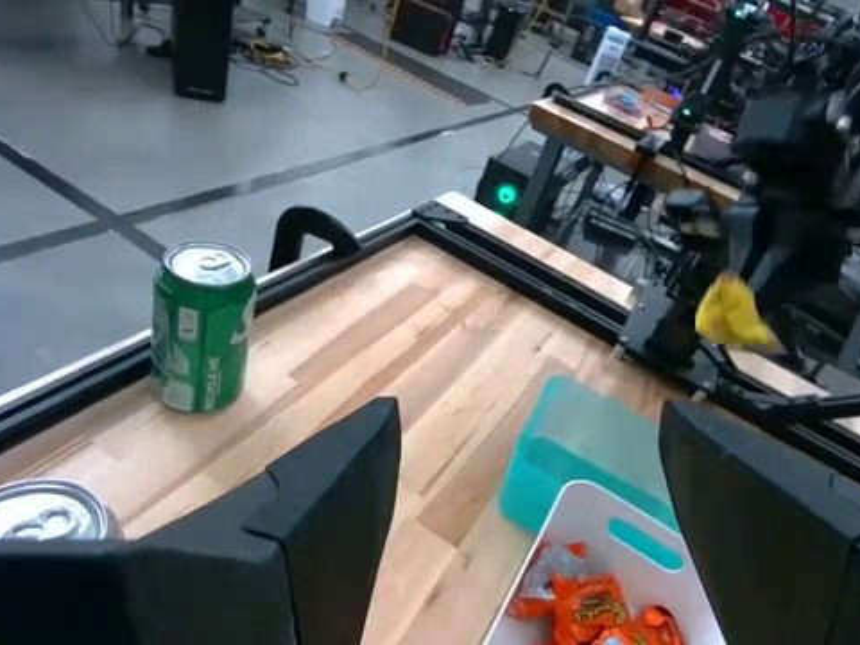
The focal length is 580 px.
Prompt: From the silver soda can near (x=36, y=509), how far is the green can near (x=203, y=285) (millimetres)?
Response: Roughly 172 millimetres.

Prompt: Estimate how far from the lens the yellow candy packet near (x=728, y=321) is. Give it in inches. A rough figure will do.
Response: It's about 15 inches away.

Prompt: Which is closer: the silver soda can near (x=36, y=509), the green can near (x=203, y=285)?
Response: That would be the silver soda can.

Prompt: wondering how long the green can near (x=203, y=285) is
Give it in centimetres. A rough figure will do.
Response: About 13 centimetres, I think.

